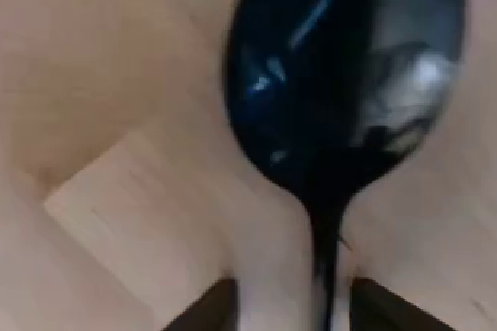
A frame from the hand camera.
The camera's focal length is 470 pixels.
1. Quick one: gripper-relative move to the glossy black spoon at x=342, y=68, all three components in cm?
right: 0.6, up: 5.2, back: 1.1
